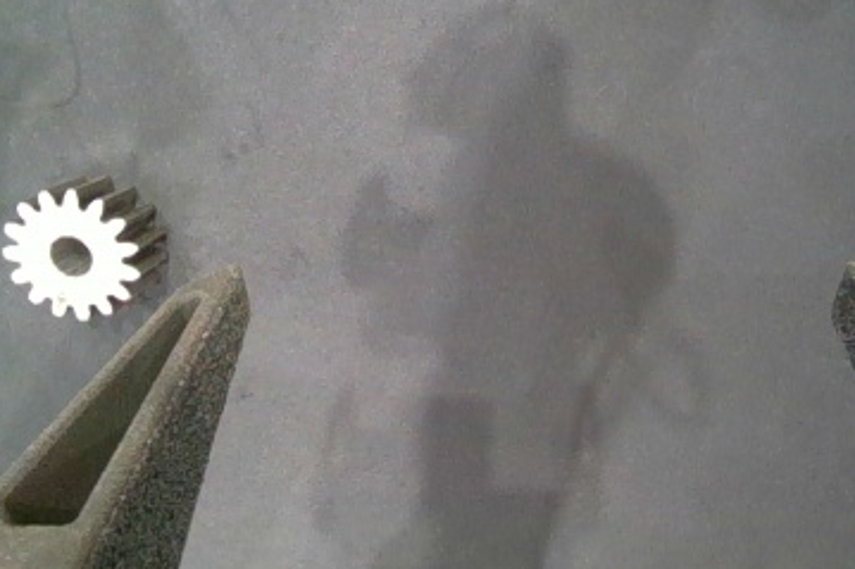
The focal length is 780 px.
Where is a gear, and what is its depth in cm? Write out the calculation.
Position in the image: (86, 251)
Edges: (28, 297), (134, 191)
Span in the image = √((134 - 28)² + (297 - 191)²) = 150 px
True span ≈ 5.6 cm
Depth = focal length · true span / span in the image = 780 · 5.6 / 150 = 29.1 cm
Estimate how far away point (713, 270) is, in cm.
31.4
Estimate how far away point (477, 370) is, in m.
0.330
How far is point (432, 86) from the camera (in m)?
0.290
